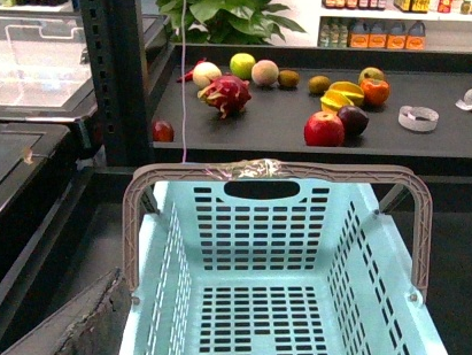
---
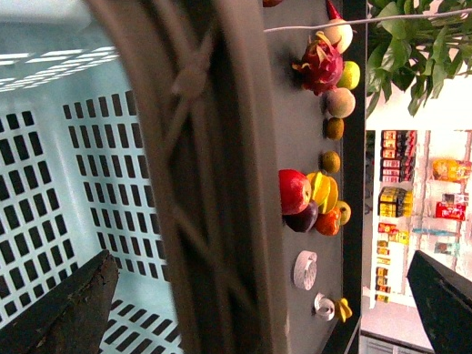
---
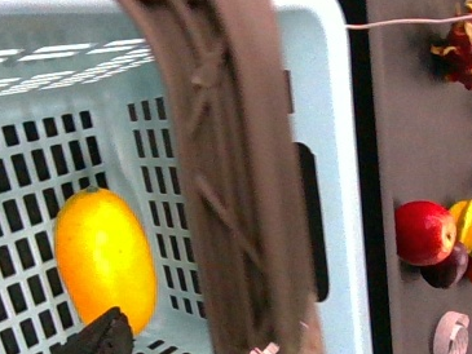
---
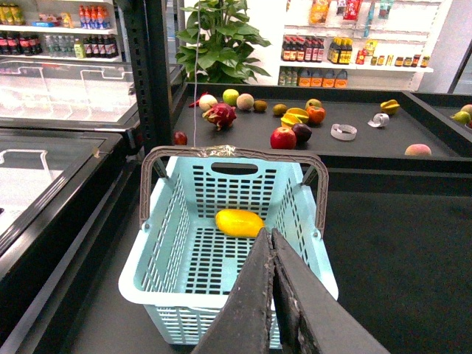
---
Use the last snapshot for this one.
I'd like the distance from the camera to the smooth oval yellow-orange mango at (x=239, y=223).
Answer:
701 millimeters.
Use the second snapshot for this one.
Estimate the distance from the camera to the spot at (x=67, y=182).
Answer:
354 millimeters.
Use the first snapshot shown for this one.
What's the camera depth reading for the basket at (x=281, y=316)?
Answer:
676 millimeters.
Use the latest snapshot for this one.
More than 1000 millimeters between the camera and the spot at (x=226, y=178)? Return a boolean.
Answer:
False
